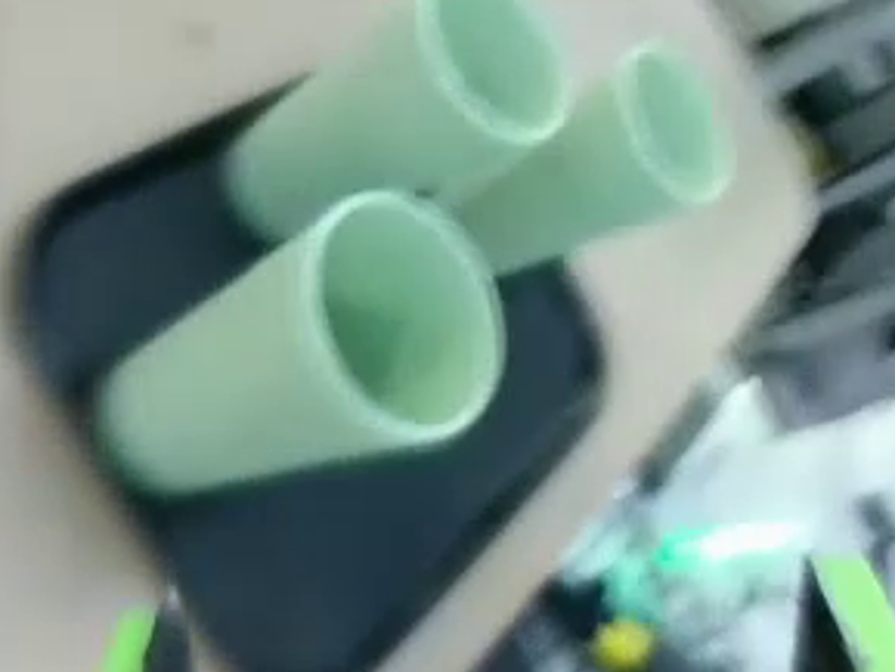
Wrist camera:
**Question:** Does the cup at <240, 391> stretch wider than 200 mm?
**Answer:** No

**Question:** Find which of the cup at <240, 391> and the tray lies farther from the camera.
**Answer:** The tray

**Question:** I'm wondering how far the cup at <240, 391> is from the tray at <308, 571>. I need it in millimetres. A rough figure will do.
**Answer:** 164 mm

